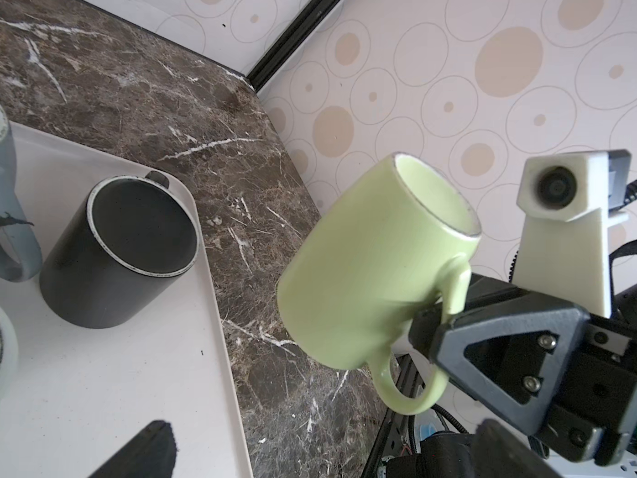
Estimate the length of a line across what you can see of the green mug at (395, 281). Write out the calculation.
Real size ≈ 11.3 cm
Edge pixels: (339, 369), (455, 190)
Apparent size = √((455 - 339)² + (369 - 190)²) = 213 px
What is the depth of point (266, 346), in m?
0.396
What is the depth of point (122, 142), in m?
0.358
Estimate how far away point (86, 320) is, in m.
0.241
